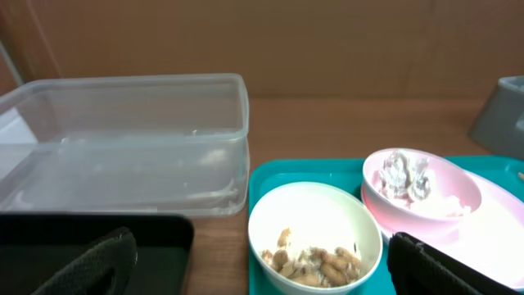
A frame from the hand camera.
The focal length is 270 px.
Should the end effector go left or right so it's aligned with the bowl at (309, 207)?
The answer is right.

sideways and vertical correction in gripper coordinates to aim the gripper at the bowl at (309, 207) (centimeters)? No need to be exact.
It's 5 centimeters right and 12 centimeters down in the gripper's frame.

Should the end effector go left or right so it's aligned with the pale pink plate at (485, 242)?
The answer is right.

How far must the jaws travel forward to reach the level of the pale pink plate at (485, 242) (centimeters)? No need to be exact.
I'd say 14 centimeters.

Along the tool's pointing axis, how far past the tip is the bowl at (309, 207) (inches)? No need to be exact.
Estimated 6 inches.

